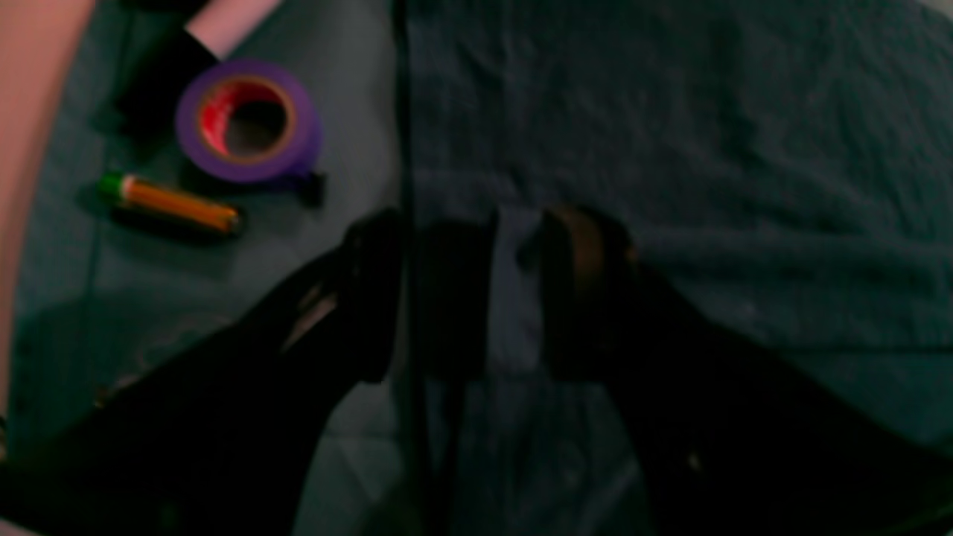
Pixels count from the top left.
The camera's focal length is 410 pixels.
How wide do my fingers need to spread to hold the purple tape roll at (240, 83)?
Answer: About 5.6cm.
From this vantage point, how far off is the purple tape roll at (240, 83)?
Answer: Roughly 16.7cm from the viewpoint.
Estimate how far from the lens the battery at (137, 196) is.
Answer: Around 16.1cm.
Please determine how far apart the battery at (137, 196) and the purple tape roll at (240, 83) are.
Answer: Looks like 6.2cm.
